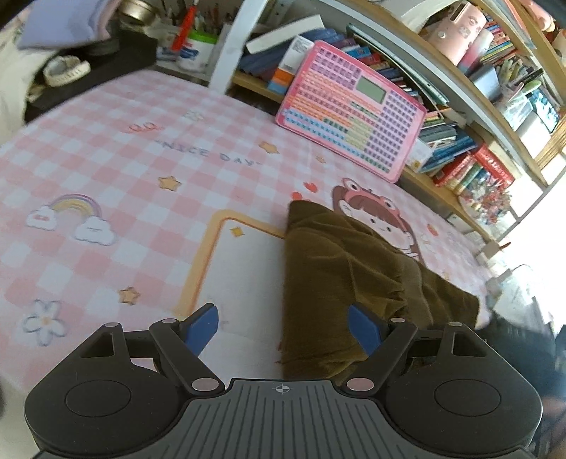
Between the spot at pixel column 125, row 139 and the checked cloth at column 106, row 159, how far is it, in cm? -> Roughly 5.1 cm
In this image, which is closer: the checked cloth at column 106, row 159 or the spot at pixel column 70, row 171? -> The spot at pixel column 70, row 171
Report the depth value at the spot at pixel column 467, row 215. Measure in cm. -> Roughly 67.3 cm
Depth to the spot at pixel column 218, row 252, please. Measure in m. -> Roughly 0.247 m
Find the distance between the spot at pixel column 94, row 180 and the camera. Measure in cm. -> Roughly 22.5 cm
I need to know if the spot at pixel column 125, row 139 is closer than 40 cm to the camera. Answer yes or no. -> Yes
